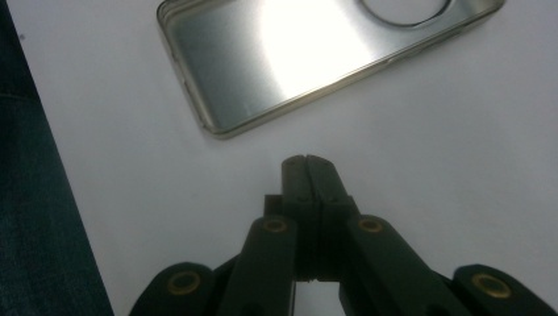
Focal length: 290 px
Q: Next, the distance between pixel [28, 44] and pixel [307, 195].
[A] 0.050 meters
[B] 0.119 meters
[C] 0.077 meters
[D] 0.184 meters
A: D
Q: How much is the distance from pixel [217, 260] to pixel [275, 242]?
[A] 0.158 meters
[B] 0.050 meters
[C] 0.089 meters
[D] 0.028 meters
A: C
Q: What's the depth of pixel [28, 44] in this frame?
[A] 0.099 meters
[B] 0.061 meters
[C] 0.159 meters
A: C
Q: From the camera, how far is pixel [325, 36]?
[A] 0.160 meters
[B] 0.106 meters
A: A
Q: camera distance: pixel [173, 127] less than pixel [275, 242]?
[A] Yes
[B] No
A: B
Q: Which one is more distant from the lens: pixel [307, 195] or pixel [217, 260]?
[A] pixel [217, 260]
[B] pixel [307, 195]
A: A
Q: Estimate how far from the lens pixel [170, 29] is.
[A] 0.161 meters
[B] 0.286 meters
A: A
